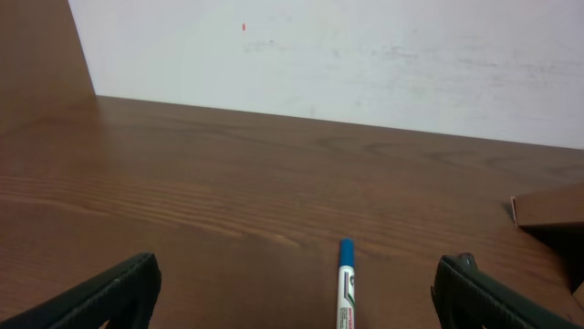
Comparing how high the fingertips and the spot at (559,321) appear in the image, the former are higher.
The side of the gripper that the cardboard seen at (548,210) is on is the right.
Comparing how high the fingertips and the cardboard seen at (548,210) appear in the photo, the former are lower.
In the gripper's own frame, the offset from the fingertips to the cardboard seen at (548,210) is 27.9 cm to the right, 11.4 cm down and 19.7 cm forward.
